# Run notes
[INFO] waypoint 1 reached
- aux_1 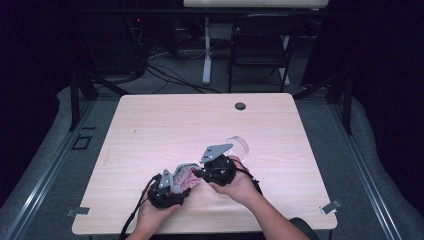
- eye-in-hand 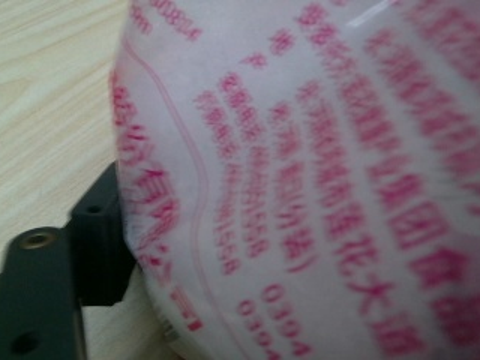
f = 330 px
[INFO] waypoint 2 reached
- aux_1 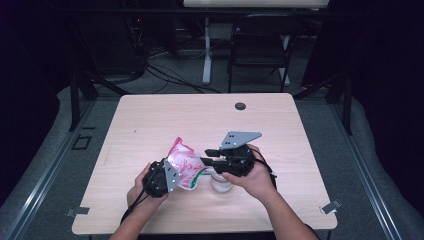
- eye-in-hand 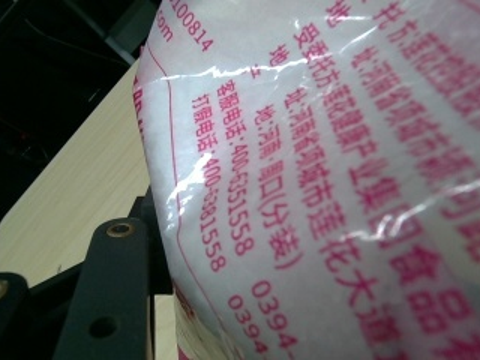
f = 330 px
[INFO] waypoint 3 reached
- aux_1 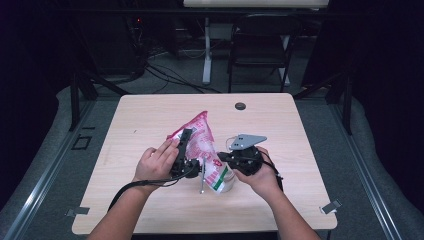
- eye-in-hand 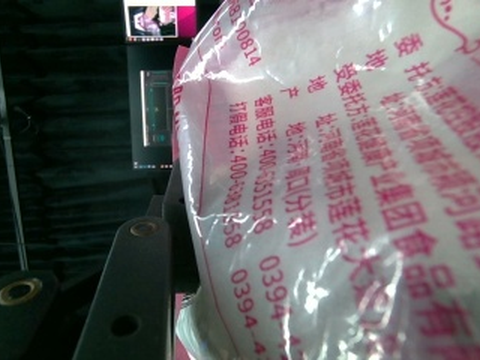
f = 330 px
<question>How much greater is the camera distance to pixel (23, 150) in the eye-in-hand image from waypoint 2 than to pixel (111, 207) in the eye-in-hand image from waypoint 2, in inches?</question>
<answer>It's 49.0 inches deeper.</answer>
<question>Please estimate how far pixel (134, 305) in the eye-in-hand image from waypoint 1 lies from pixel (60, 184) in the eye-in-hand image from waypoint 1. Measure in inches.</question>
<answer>Estimated: 1.9 inches.</answer>
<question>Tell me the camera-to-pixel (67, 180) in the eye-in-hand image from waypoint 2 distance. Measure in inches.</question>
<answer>Around 15.7 inches.</answer>
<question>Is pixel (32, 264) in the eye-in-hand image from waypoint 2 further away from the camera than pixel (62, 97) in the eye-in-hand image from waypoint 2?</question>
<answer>nope</answer>
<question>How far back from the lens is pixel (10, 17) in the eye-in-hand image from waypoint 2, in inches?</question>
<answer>Approximately 45.0 inches.</answer>
